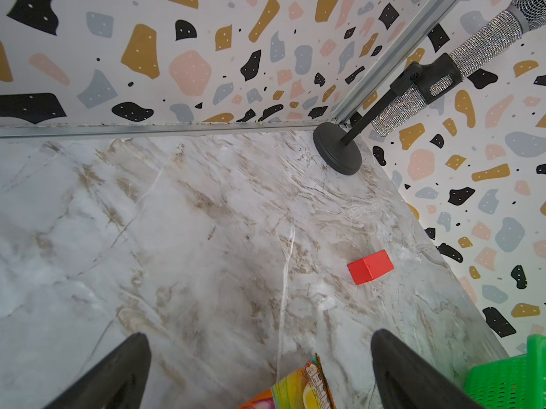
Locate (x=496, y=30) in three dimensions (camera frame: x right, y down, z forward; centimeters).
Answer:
(28.1, -20.6, 31.8)

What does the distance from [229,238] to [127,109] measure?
210 mm

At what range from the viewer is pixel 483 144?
442mm

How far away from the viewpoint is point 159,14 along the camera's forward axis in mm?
234

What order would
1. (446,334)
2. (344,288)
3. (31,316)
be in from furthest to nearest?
(446,334) > (344,288) > (31,316)

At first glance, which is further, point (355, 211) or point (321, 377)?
point (355, 211)

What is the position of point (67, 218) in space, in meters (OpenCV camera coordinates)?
(-0.166, 0.011, 0.175)

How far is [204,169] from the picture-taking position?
27.1cm

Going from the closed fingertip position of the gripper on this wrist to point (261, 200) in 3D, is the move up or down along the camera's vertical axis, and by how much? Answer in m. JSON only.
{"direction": "up", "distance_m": 0.058}

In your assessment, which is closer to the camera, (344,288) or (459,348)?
(344,288)

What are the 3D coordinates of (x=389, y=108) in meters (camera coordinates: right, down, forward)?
(0.190, -0.148, 0.399)

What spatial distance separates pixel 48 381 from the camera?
0.13m

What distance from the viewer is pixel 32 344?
13.4cm

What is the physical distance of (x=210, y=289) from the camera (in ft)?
0.69

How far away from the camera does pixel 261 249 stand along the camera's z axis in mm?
261

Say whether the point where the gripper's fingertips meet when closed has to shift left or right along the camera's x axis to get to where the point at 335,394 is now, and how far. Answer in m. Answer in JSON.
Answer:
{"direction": "right", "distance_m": 0.068}

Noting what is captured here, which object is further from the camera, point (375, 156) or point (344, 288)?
point (375, 156)

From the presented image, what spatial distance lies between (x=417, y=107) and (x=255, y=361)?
41.3cm

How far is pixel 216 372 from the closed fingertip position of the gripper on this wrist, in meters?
0.12

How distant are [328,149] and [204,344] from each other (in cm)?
34.4

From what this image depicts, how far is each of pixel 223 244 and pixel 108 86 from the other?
0.711ft

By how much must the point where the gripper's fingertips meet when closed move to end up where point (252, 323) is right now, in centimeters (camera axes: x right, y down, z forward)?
(-1.5, 5.4, 12.3)

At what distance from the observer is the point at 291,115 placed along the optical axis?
1.649 ft

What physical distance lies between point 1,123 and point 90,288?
21.0 cm

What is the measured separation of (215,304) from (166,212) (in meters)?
0.10

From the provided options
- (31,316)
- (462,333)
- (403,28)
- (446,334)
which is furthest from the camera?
(403,28)

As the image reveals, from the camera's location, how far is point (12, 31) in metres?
0.19
